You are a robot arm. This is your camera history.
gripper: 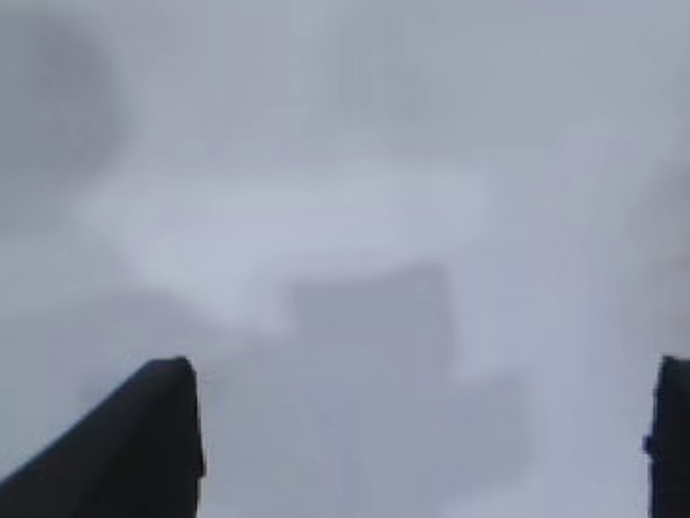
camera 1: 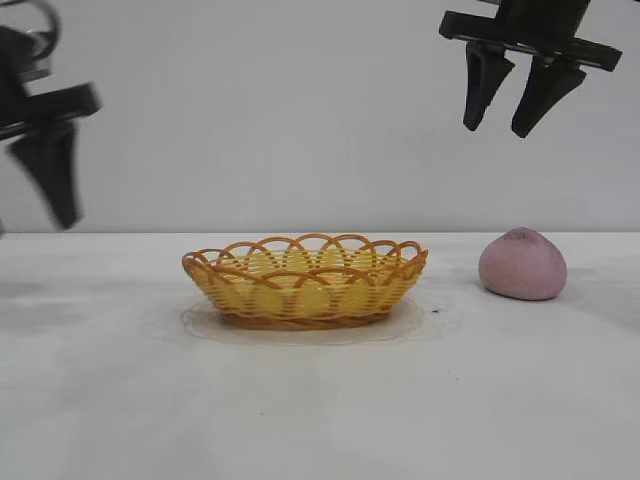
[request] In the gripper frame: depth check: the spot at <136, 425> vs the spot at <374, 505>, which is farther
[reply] spot at <374, 505>
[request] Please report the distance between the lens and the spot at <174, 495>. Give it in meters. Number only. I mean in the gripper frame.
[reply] 0.115
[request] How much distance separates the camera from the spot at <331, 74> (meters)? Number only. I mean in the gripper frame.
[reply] 0.185
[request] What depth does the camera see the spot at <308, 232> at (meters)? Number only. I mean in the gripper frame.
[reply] 0.186
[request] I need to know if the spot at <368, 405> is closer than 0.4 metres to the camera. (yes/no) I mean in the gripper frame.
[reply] Yes.
